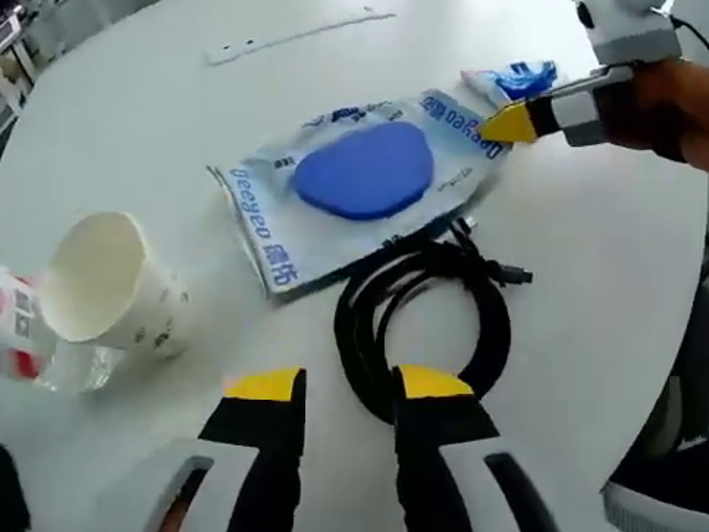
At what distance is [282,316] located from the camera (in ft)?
0.585

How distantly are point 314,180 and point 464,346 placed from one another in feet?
0.473

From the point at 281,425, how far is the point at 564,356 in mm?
187

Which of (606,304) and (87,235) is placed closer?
(87,235)

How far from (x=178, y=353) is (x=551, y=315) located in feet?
0.797

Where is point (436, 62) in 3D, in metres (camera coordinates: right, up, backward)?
(0.098, 0.233, -0.294)

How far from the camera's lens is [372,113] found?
236 mm

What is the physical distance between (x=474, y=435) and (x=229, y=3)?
0.683 m

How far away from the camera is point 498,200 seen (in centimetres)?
21.6

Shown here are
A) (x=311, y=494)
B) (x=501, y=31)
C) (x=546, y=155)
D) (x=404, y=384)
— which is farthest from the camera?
(x=501, y=31)

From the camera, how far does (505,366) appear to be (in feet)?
0.551

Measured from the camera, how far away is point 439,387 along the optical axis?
3.77 inches

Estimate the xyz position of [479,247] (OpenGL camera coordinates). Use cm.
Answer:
(8.5, 1.1, -20.0)

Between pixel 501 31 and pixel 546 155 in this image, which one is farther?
pixel 501 31

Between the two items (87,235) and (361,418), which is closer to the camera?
(87,235)

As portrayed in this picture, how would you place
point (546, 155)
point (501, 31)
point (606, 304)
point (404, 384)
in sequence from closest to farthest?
point (404, 384) < point (606, 304) < point (546, 155) < point (501, 31)

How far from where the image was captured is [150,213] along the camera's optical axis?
0.670 feet

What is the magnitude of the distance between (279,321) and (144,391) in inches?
4.12

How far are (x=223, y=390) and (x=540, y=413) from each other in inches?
7.60

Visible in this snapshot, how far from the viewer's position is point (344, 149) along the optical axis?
0.707 ft

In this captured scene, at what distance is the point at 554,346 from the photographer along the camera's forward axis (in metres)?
0.172

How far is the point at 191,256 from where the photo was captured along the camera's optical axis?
19.1 cm

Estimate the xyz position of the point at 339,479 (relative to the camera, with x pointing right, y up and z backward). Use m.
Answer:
(-0.007, -0.119, -0.142)
